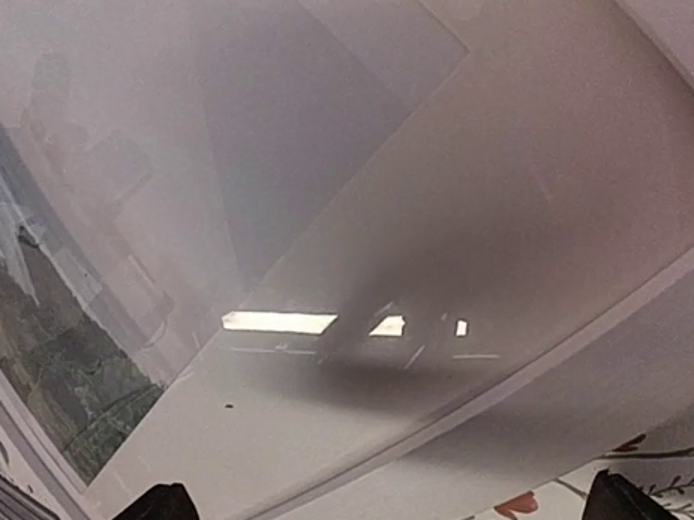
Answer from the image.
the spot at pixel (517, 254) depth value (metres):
0.09
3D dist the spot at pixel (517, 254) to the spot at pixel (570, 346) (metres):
0.02
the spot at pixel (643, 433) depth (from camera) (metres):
0.09
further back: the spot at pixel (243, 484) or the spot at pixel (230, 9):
spot at pixel (243, 484)
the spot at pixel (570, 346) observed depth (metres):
0.09
